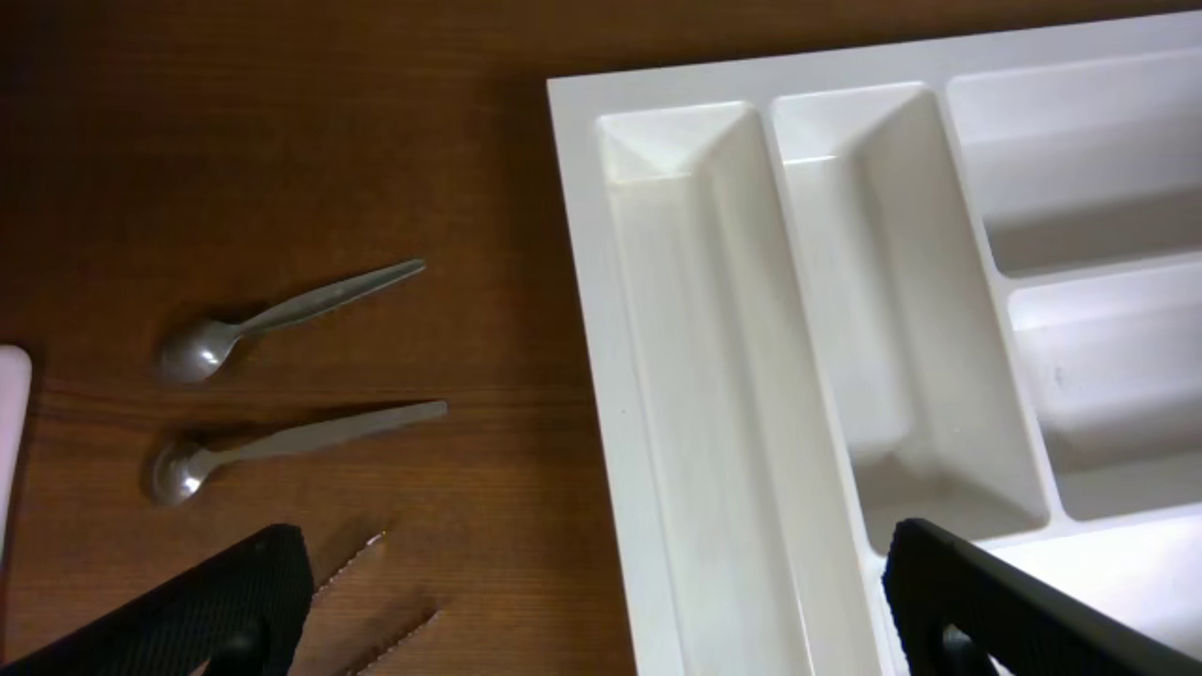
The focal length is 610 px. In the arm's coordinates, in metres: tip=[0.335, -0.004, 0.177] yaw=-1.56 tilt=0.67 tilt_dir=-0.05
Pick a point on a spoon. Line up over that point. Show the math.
Spoon: at (194, 355)
Where the gripper would land: (582, 501)
Error right in the picture: about -0.176 m
Error up in the picture: about 0.062 m
Picture right, in the arm's axes = (cos(yaw), sin(yaw)) = (cos(-1.56), sin(-1.56)) = (0.011, -1.000)
Picture up, in the arm's axes = (-sin(yaw), cos(yaw)) = (1.000, 0.011)
Move = error right * picture right + error up * picture up = -0.176 * (0.011, -1.000) + 0.062 * (1.000, 0.011) = (0.060, 0.177) m
New position = tip + move = (0.335, -0.004) + (0.060, 0.177) = (0.395, 0.173) m
Distance to move = sqrt(0.060^2 + 0.177^2) = 0.187 m
Lined up already (within 0.02 m)? 0.187 >= 0.02, so no
